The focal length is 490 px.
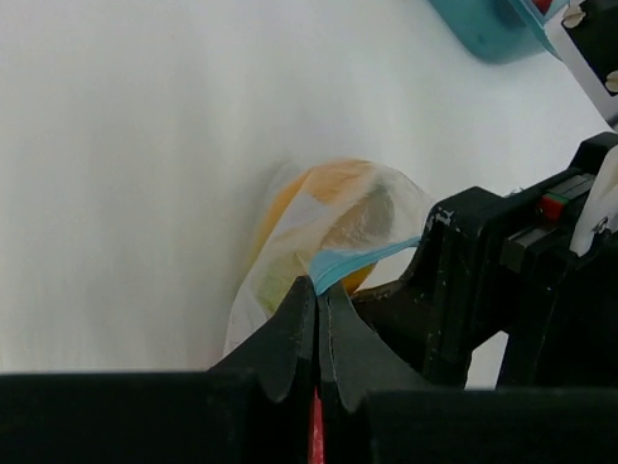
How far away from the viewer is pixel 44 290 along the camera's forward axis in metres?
0.248

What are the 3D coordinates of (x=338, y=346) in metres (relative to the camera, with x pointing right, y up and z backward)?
(0.006, -0.021, -0.092)

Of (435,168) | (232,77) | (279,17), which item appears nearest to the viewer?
(232,77)

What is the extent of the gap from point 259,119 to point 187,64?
0.056m

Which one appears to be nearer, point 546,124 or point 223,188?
point 223,188

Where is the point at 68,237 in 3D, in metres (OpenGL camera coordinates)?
(-0.125, -0.003, -0.257)

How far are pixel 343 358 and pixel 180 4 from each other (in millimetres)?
293

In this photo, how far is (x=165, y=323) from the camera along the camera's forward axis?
0.274 metres

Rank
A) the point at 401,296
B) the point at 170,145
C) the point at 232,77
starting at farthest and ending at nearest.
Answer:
the point at 232,77, the point at 170,145, the point at 401,296

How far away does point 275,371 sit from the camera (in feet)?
0.263

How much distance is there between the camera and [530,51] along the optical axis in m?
0.413

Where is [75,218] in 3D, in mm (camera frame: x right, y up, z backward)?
(-124, 7, -260)

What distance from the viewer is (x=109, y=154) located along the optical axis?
27.4 cm

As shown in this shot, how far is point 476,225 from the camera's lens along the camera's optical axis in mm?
134

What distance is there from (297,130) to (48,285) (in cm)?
18.0

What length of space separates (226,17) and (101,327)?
211 mm

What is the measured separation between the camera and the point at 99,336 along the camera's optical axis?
0.841 ft

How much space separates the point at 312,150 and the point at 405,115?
0.317 ft

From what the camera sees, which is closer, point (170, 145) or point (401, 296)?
point (401, 296)

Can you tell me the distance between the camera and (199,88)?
30.7 cm

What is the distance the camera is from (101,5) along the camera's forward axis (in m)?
0.285

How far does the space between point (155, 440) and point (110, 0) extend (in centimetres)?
31.6

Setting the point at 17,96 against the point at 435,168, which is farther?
the point at 435,168
